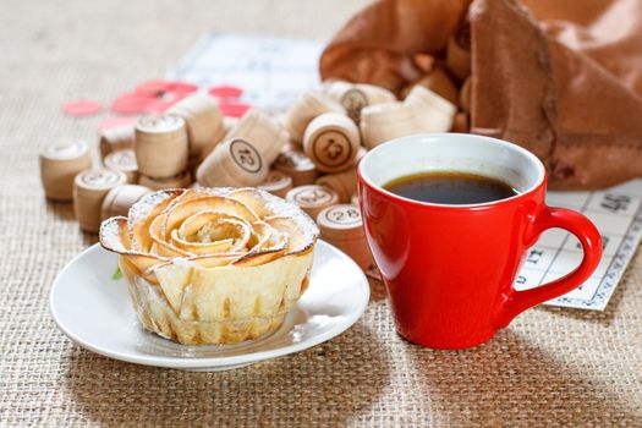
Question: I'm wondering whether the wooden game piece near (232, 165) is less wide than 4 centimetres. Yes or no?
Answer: yes

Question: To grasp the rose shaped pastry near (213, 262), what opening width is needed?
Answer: 8.8 centimetres

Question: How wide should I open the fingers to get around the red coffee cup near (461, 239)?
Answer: 8.9 centimetres

